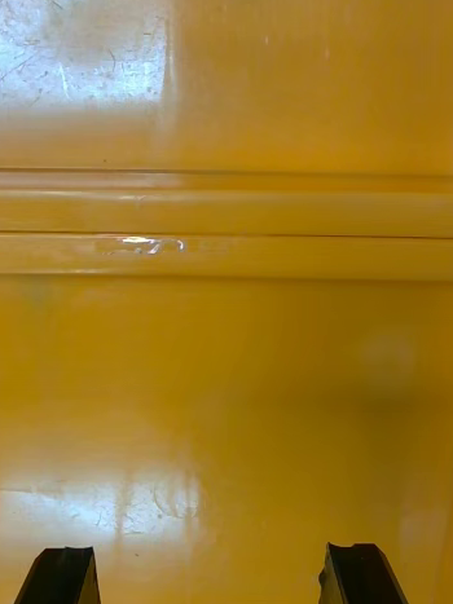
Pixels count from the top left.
So is the yellow bin near (228, 413) further from the camera than 0.17 m, would you say?

yes

Pick the farther one: the spot at (363, 254) or the spot at (306, 45).

the spot at (306, 45)

So how far is the yellow bin near (228, 413) from the spot at (434, 383)?

0.107 m

What depth would a depth sensor at the camera report for the spot at (44, 345)?

0.256 m

